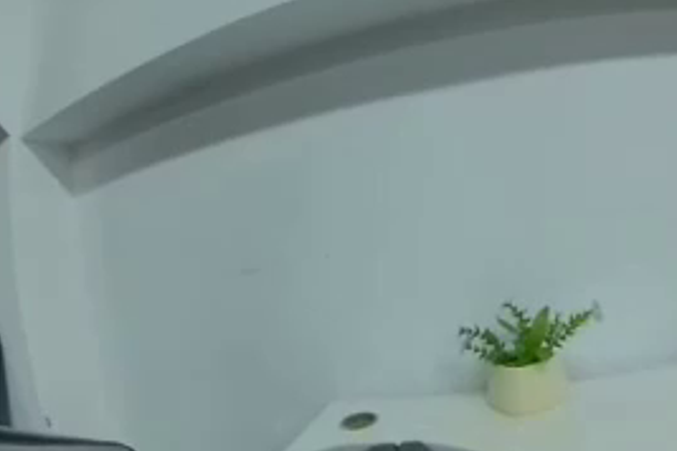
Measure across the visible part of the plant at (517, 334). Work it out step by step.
Actual size ≈ 18.6 cm
Endpoints: (460, 334), (571, 334)
Size in the image = 571 - 460 = 111 px
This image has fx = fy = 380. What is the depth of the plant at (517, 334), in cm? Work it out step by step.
Distance = focal length · actual size / size in the image = 380 · 18.6 / 111 = 63.7 cm
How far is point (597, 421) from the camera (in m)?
0.484
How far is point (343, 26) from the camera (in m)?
0.684
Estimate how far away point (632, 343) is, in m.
0.627
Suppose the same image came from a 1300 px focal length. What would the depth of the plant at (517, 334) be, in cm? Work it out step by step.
Distance = focal length · actual size / size in the image = 1300 · 18.6 / 111 = 217.8 cm
